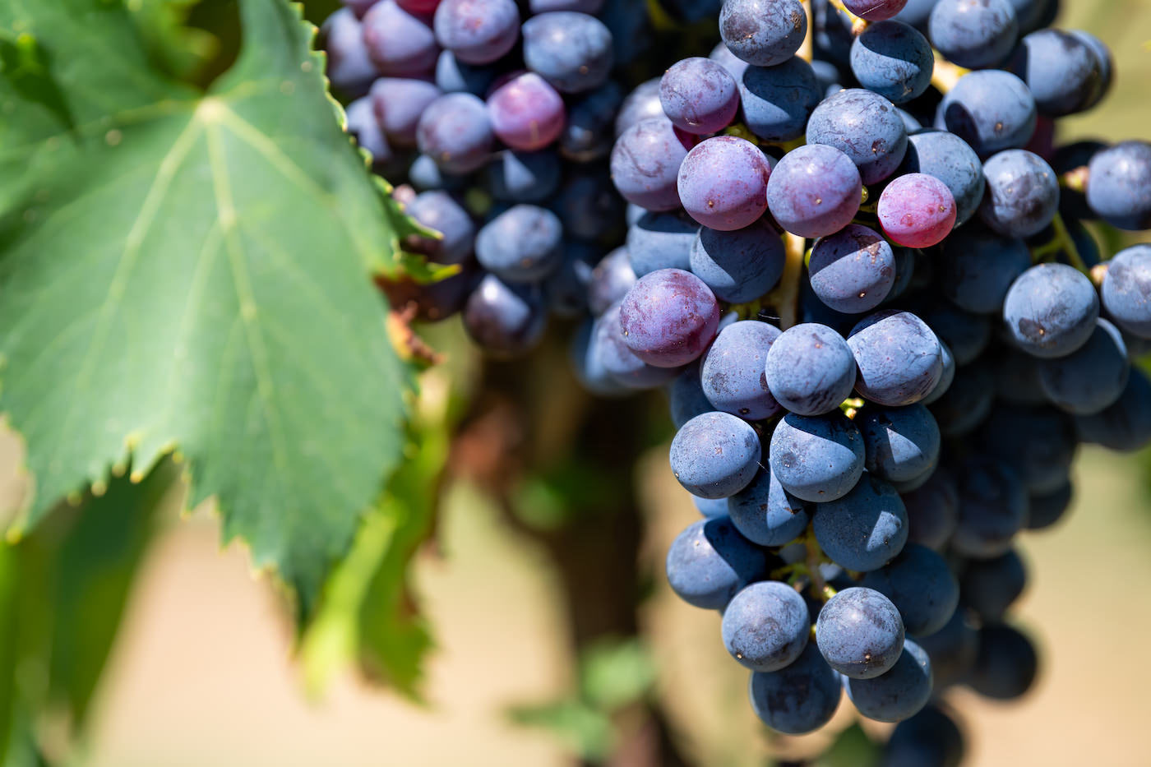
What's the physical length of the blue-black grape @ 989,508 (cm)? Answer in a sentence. The longest visible dimension of the blue-black grape @ 989,508 is 1.4 cm.
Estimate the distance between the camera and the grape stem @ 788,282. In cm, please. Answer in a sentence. Relative to the camera, the grape stem @ 788,282 sits at a depth of 16.8 cm.
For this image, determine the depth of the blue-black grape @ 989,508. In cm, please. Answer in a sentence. The blue-black grape @ 989,508 appears at a camera distance of 18.5 cm.
